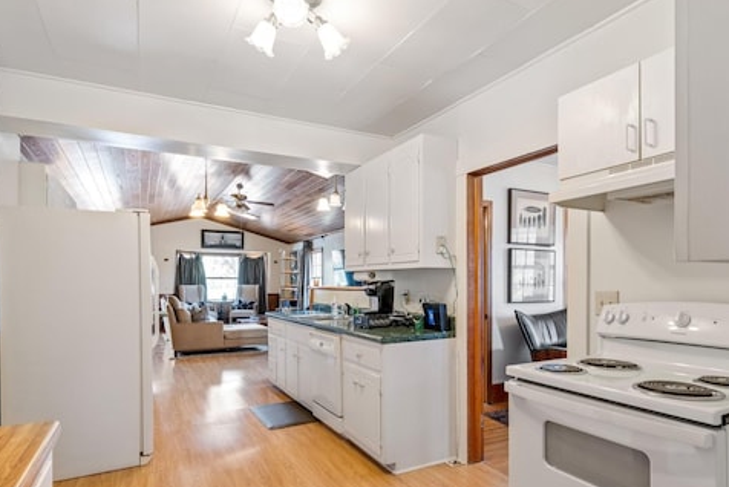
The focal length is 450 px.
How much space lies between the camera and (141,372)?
2937 millimetres

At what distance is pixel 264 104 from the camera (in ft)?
10.3

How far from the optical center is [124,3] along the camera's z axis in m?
2.03

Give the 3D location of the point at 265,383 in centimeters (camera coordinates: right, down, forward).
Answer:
(-115, 165, 516)

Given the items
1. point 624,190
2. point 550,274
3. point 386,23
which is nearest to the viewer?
point 624,190

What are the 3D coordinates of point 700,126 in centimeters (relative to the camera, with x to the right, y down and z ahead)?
(54, -19, 71)

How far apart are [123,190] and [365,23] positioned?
658cm

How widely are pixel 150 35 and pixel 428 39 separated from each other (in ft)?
4.44

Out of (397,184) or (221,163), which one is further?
(221,163)

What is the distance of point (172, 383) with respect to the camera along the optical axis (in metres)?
5.21

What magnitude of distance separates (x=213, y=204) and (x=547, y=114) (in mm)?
7705

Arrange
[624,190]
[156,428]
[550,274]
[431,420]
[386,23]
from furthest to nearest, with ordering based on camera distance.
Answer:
[550,274], [156,428], [431,420], [386,23], [624,190]

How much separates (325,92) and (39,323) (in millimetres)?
2251

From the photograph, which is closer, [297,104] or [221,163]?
[297,104]

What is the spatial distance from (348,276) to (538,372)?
705 centimetres

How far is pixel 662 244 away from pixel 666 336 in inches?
15.4

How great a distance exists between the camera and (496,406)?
13.2 feet

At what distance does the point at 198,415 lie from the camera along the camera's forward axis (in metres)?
3.95

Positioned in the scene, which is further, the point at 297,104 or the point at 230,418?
the point at 230,418

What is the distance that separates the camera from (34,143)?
440cm

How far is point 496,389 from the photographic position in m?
4.05

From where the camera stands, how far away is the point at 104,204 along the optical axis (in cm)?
822

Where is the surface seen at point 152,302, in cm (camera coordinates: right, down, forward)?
(-145, 41, 309)
